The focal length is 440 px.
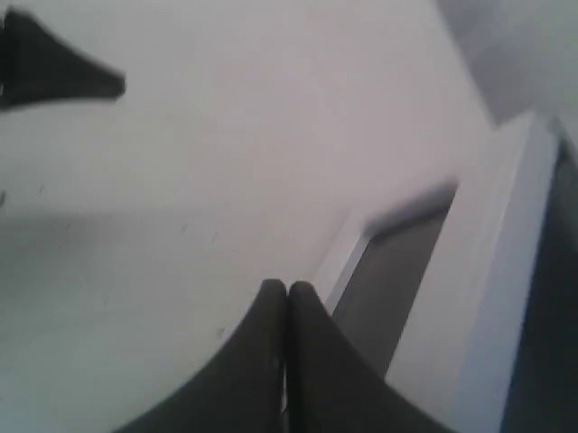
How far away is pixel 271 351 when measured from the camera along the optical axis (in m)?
0.08

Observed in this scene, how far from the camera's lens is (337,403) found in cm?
6.6

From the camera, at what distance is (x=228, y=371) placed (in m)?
0.07

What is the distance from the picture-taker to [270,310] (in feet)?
0.32

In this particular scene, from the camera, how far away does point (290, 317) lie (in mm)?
97

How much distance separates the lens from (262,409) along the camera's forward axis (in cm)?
6.3

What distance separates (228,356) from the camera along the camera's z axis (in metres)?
0.08

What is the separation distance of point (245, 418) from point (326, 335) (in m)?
0.03

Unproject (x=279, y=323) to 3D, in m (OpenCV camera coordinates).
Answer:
(-0.002, 0.026, 0.094)

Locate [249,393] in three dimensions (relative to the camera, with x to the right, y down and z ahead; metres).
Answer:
(-0.006, 0.030, 0.068)

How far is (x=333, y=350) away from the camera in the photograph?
0.08m

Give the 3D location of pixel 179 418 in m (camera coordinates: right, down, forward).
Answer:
(-0.015, 0.030, 0.060)

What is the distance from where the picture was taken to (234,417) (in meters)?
0.06
